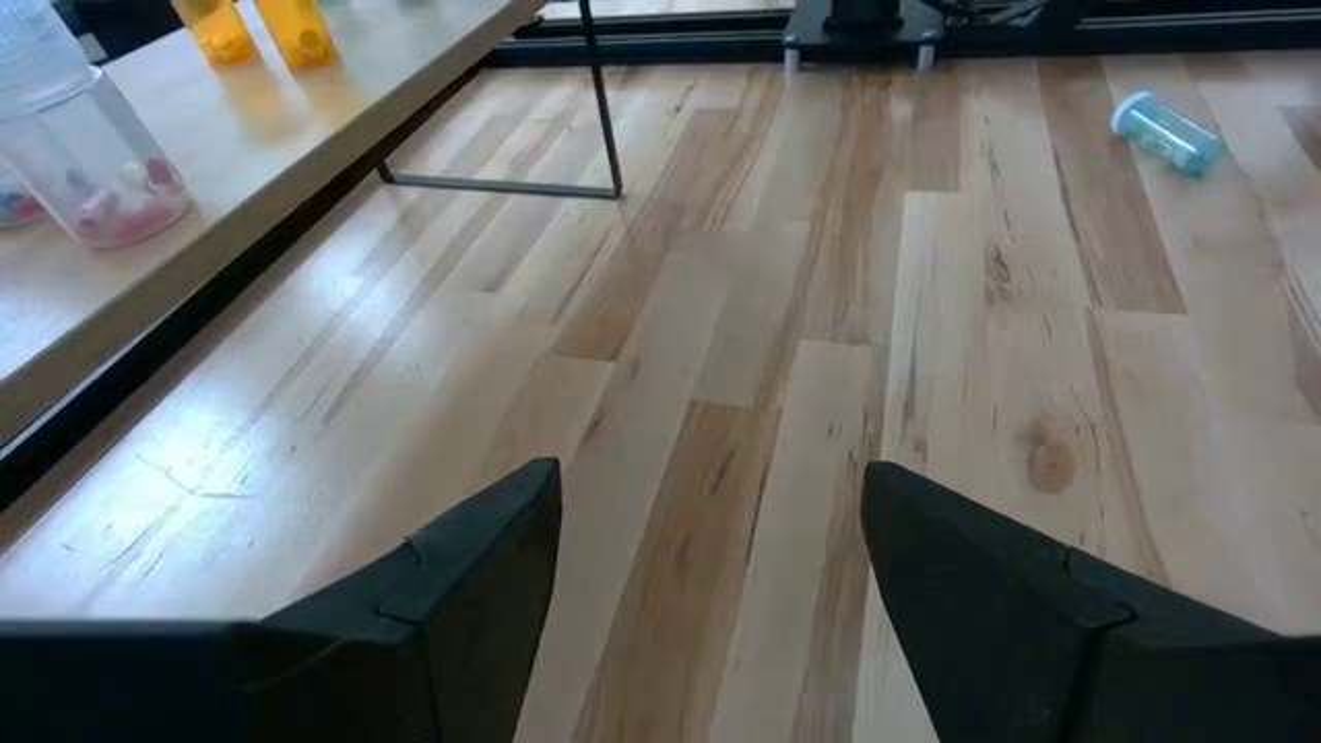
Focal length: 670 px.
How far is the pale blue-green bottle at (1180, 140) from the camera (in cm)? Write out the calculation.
True size: about 6.5 cm
Endpoints: (1120, 105), (1215, 160)
Size in pixels = sqrt((1215 - 1120)^2 + (160 - 105)^2) = 110 px
Distance from the camera = focal length * true size / size in pixels = 670 * 6.5 / 110 = 39.6 cm
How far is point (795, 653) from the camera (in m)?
0.231
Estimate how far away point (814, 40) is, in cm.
55.1
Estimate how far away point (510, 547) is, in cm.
7.7
